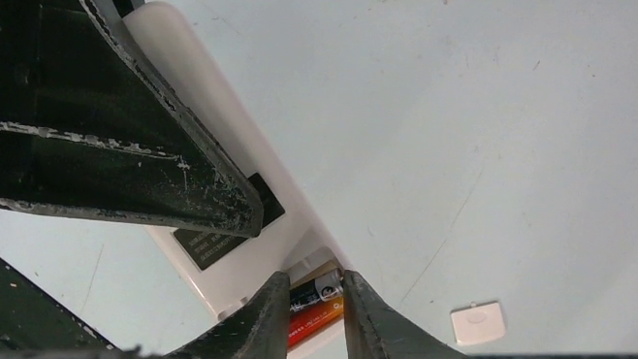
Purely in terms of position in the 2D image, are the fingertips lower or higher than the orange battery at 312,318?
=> The fingertips are higher in the 2D image.
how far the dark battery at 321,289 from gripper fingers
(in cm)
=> Roughly 0.5 cm.
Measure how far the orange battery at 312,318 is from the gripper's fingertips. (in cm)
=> I estimate 1.7 cm.
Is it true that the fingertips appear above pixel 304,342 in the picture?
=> Yes.
